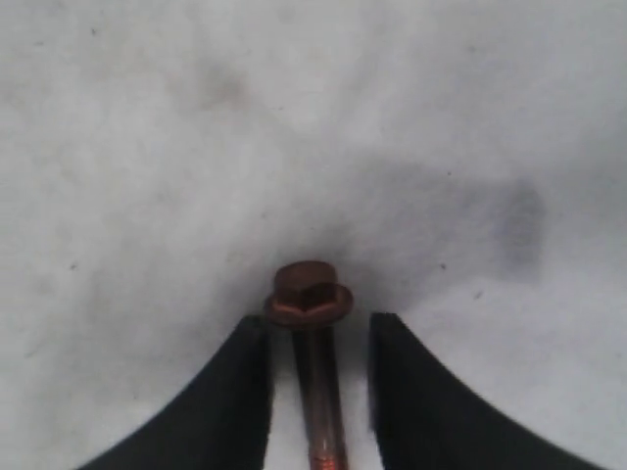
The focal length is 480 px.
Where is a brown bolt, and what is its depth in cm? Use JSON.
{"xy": [308, 303], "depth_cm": 10.8}
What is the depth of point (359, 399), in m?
0.123
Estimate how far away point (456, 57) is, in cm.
10.8
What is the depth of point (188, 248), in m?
0.112
